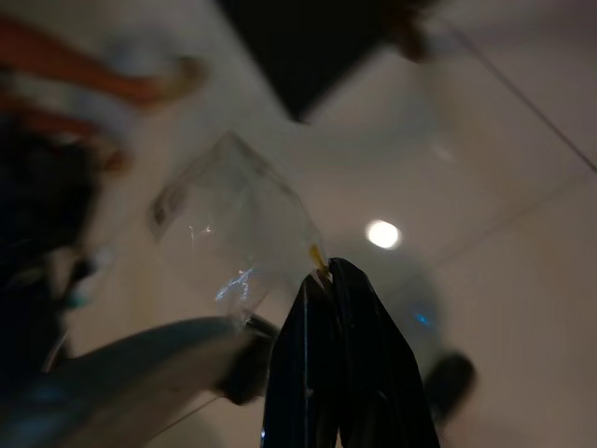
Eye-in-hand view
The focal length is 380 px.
### Could you tell me how far apart pixel (318, 100) and pixel (377, 90) really are? Report lengths in m. No need to be exact.
roughly 0.14 m

### How far away from the viewer does pixel (440, 143) sit? Report lengths in m. No need to be exact.
roughly 0.76 m

### For this photo, is pixel (341, 70) or pixel (483, 130) closer to the camera?
pixel (483, 130)

### What distance separates pixel (54, 51) from the camera? Report lengths in m. No need to be exact.
roughly 1.00 m

### depth from camera for pixel (371, 57)
Report lengths in m. No need to be exact.
roughly 0.85 m

### depth of pixel (377, 90)
Report lengths in m. No need to be exact.
roughly 0.83 m

### camera to pixel (318, 100) distance pls
Report lengths in m. No need to be exact.
roughly 0.88 m

